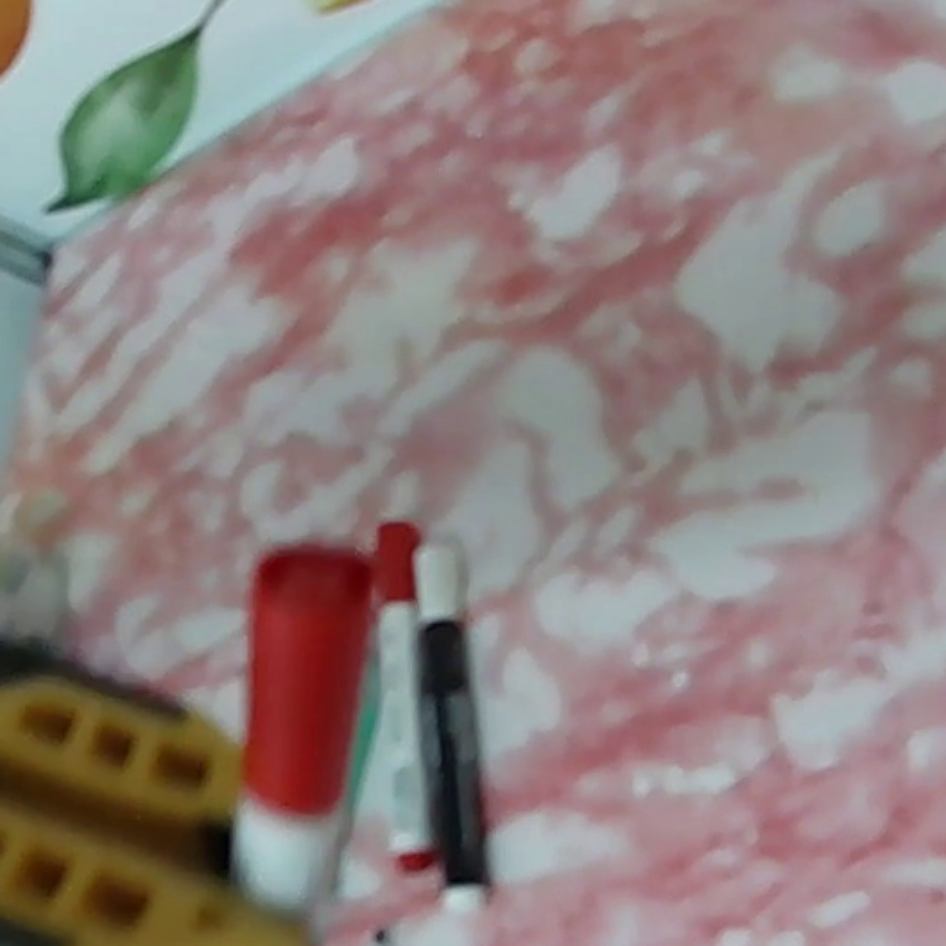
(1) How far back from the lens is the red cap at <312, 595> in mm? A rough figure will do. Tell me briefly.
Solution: About 149 millimeters from the camera.
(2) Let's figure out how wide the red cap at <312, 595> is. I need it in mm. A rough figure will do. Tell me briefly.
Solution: Roughly 14 millimeters.
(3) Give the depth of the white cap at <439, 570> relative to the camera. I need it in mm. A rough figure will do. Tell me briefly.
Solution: 469 millimeters, roughly.
